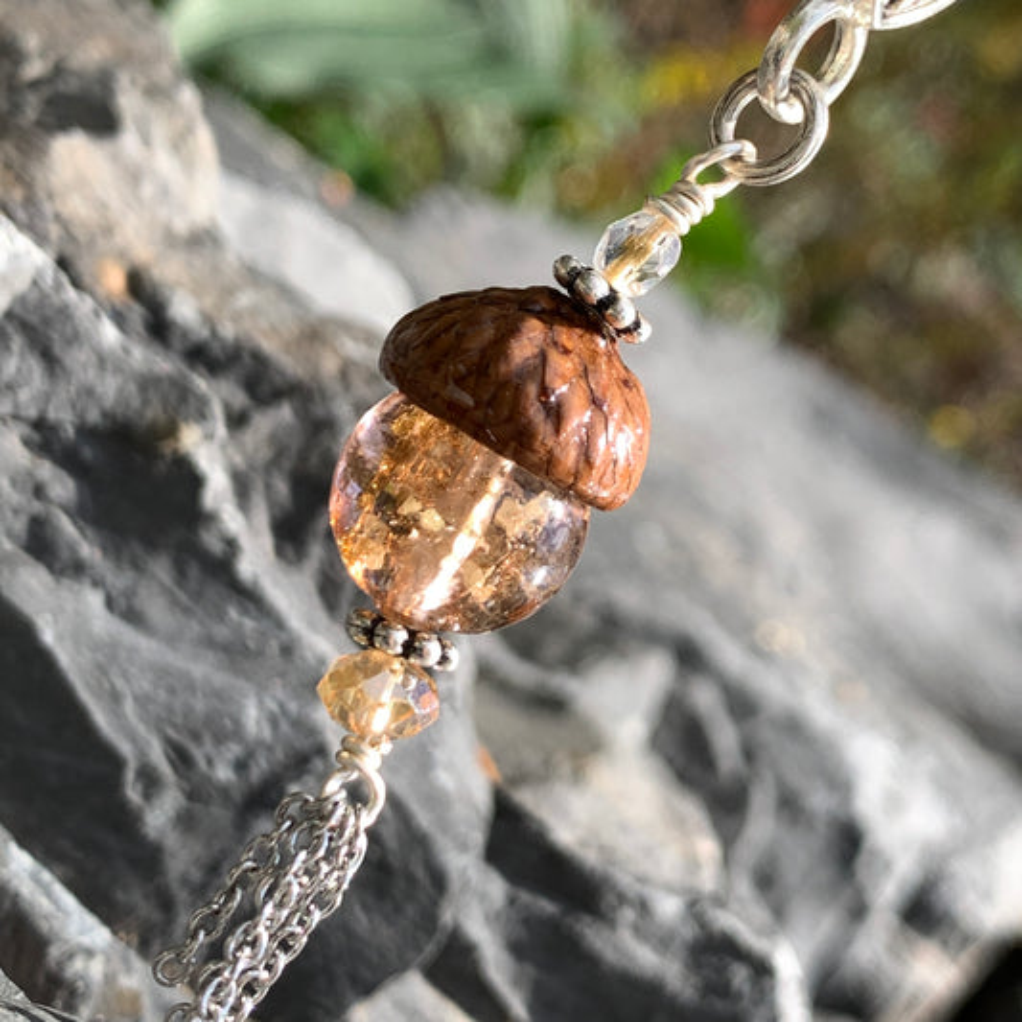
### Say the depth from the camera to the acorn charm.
108 mm

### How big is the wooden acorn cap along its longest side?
14 mm

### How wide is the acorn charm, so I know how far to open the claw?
12 mm

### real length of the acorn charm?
19 mm

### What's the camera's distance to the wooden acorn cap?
105 mm

